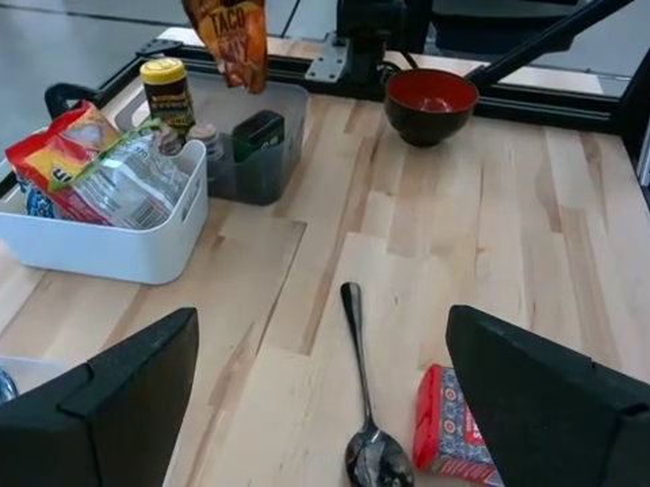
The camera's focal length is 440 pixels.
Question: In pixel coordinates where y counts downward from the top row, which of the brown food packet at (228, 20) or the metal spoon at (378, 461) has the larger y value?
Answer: the metal spoon

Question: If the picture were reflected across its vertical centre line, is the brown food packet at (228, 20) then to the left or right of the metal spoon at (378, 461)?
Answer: right

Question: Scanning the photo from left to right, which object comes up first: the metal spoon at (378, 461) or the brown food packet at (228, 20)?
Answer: the brown food packet

